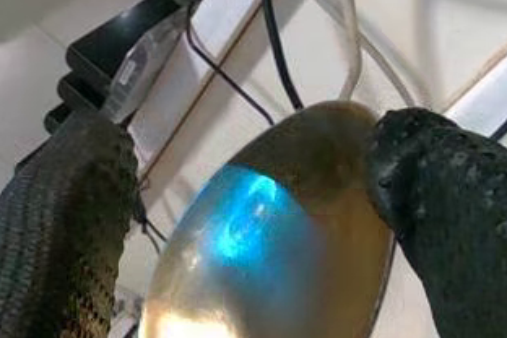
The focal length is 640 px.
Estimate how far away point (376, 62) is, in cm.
49.8
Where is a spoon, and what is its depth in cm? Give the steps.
Pixel: (264, 299)
Endpoints: (157, 268), (368, 333)
Span in the image = sqrt((368 - 157)^2 + (333 - 268)^2) = 221 px
Real span ≈ 3.9 cm
Distance from the camera = focal length * real span / span in the image = 640 * 3.9 / 221 = 11.3 cm
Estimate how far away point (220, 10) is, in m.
0.513
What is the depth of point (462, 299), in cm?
7.7
